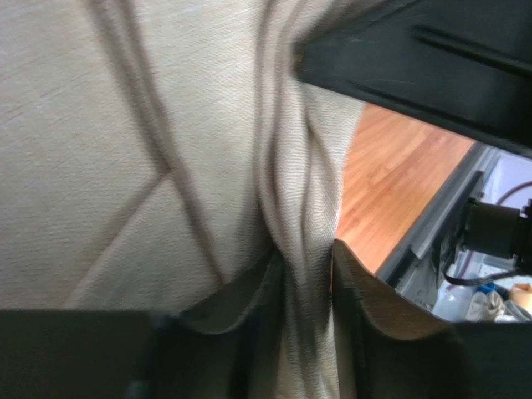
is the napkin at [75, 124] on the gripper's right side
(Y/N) N
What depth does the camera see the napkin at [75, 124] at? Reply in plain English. I'd estimate 8.1 cm.
